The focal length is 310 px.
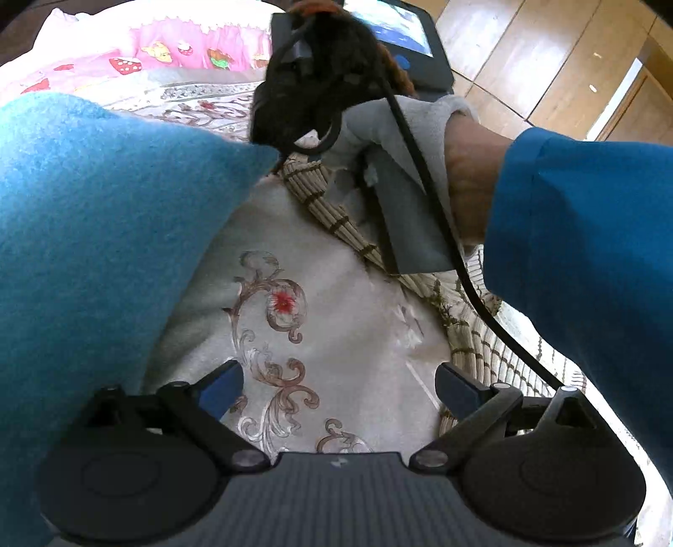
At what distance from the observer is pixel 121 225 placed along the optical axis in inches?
3.79

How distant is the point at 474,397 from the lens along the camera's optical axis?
10.1 centimetres

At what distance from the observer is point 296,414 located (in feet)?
0.485

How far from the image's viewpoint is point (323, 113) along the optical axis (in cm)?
16.4

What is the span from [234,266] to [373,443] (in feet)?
0.435

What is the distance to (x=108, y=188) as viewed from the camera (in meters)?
0.094

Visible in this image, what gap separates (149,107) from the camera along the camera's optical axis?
0.888ft

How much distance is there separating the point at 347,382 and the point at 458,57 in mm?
2172

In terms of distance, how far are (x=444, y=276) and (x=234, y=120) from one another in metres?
0.307

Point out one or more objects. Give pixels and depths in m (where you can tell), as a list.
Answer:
- fuzzy blue sleeve (84, 232): 0.081 m
- black cable (463, 276)

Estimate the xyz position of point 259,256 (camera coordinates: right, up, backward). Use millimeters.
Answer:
(-52, 23, -200)

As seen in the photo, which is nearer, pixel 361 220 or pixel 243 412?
pixel 243 412

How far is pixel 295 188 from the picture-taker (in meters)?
0.250

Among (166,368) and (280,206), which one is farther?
(280,206)

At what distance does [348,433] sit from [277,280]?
101 mm

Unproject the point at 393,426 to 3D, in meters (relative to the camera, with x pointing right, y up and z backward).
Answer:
(0.031, -0.077, -0.167)

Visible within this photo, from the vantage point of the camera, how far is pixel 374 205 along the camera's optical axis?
0.507 ft

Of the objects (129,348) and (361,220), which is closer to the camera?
(129,348)
